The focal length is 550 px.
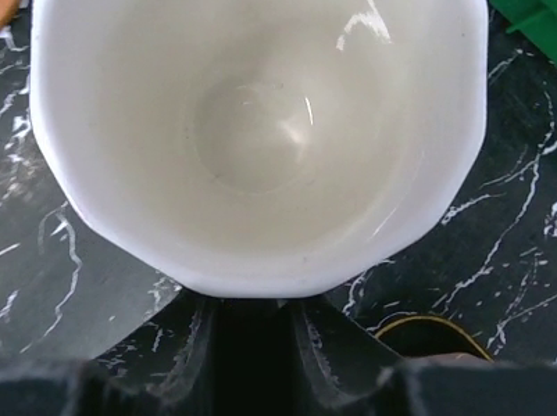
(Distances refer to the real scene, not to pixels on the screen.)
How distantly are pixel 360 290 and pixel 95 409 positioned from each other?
23.7 centimetres

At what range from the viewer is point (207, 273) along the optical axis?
97mm

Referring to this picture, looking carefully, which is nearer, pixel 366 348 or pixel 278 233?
pixel 366 348

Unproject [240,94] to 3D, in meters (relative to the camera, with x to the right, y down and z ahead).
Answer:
(-0.009, -0.027, 0.128)

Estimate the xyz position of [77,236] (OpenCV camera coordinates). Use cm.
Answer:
(-9.4, 1.3, 25.2)

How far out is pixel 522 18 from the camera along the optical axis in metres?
0.25

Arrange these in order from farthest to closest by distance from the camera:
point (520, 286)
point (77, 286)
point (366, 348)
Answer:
point (520, 286) > point (77, 286) > point (366, 348)

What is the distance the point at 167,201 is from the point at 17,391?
0.08 metres

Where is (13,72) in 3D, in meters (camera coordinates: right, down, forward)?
(-0.122, -0.062, 0.244)

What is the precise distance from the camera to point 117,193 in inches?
3.86

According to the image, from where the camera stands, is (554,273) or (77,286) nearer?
(77,286)

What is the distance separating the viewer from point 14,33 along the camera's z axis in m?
0.24

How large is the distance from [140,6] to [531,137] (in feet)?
0.74

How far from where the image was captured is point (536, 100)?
0.27 meters

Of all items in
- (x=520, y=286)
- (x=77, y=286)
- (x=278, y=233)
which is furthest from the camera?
(x=520, y=286)

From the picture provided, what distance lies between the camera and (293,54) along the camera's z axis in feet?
0.39

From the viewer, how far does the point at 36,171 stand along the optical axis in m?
0.25

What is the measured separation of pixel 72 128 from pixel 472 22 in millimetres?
73

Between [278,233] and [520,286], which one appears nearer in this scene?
[278,233]

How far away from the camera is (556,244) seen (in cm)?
27.6

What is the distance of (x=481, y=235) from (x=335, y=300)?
7.9 centimetres

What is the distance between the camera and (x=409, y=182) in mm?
100

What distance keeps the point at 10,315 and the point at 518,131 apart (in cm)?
26.1
